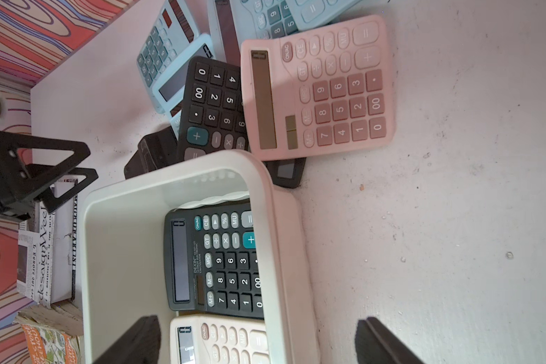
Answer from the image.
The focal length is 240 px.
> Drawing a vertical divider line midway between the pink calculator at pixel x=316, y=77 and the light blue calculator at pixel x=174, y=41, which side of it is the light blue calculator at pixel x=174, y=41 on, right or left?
left
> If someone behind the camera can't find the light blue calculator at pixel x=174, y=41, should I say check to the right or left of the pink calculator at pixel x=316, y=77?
left
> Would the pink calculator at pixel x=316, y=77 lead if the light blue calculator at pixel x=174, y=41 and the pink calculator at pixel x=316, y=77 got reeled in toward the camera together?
yes
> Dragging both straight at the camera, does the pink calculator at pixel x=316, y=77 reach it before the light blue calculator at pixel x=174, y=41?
yes
